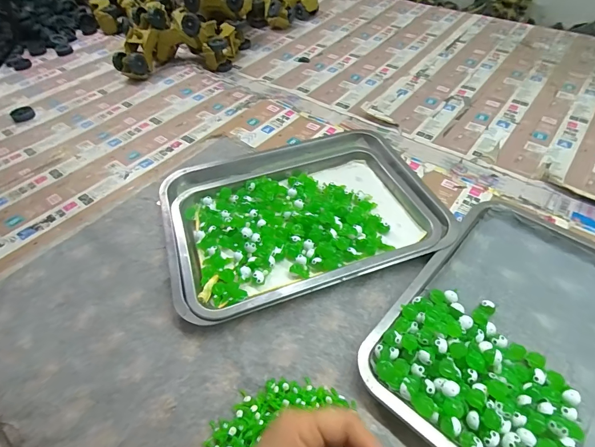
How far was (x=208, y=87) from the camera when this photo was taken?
0.73 m

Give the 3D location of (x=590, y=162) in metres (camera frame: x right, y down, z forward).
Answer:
(0.443, -0.092, 0.528)

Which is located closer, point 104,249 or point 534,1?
point 104,249

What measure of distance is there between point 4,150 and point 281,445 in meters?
0.69

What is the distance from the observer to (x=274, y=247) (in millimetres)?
427

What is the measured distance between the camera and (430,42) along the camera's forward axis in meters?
0.82

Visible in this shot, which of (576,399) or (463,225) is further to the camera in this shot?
(463,225)

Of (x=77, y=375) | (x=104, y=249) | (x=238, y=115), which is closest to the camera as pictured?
(x=77, y=375)

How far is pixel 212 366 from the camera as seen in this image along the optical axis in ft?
1.15

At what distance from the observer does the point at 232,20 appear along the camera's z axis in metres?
0.83

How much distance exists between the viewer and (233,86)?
72.9 cm

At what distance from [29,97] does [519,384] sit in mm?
963

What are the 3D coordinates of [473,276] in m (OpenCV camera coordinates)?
(0.204, 0.061, 0.407)

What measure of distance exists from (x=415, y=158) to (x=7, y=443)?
1.925 ft

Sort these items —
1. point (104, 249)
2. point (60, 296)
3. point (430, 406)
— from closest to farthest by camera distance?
point (430, 406) → point (60, 296) → point (104, 249)

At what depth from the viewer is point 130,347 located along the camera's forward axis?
36.5 cm

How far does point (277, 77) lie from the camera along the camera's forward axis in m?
0.74

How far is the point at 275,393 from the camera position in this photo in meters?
0.32

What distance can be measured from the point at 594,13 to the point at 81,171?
2.12 meters

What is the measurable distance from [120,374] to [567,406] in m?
0.41

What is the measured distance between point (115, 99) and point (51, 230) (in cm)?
35.4

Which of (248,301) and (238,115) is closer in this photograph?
(248,301)

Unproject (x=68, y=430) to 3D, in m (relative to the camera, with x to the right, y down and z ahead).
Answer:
(-0.206, 0.185, 0.314)
